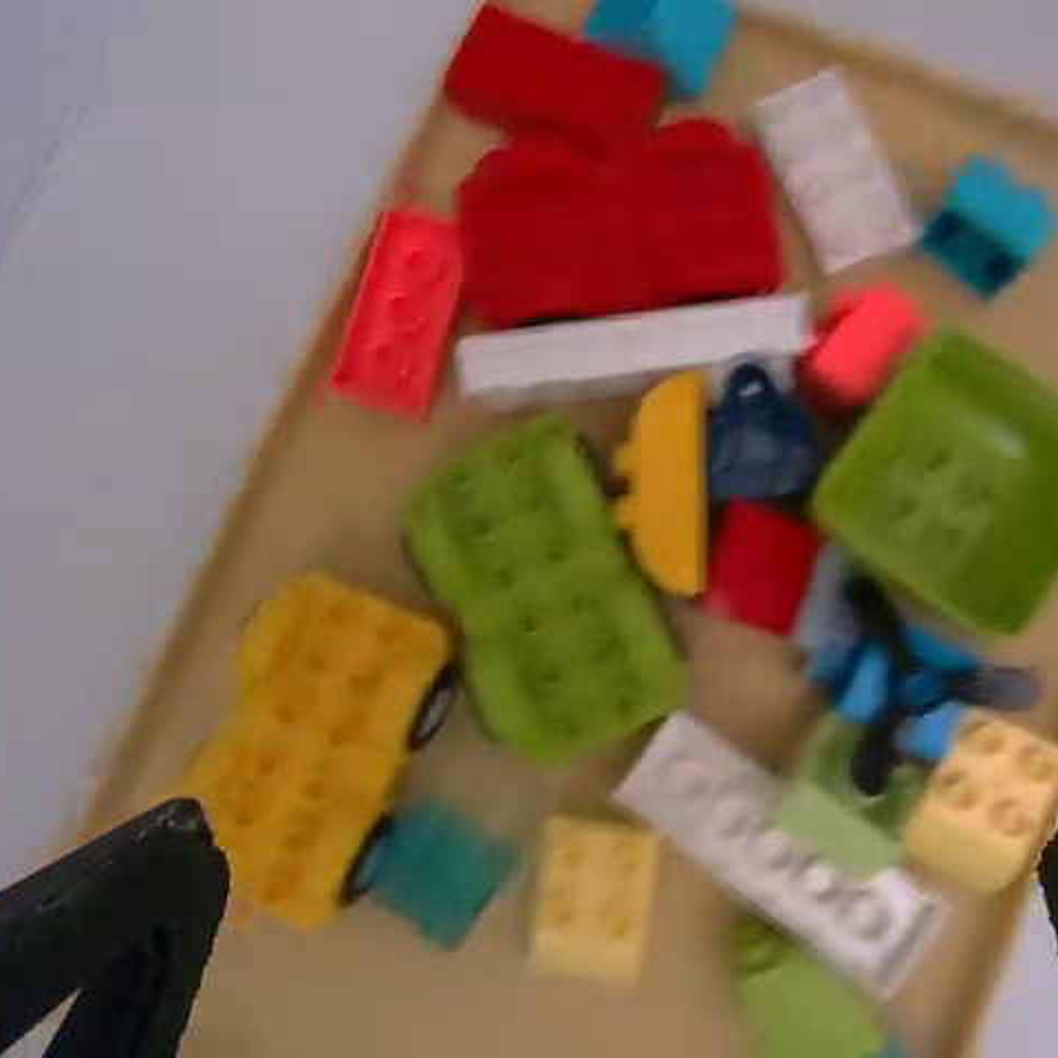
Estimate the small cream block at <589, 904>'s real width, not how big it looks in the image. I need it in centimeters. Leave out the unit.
3.4
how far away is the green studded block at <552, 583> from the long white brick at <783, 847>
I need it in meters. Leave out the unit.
0.103
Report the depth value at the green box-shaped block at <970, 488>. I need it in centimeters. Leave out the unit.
24.9
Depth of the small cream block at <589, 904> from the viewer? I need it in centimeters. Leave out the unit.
24.7
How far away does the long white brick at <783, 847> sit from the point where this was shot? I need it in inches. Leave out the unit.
9.9
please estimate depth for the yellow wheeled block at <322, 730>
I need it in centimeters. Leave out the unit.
25.3
